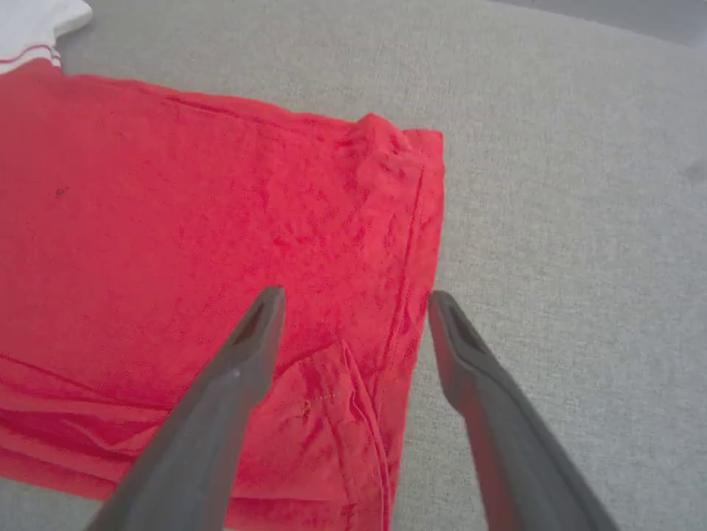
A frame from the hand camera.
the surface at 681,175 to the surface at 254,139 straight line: 29.1 cm
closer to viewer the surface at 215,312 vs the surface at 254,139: the surface at 215,312
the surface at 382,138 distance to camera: 23.0 cm
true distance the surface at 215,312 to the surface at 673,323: 25.8 cm
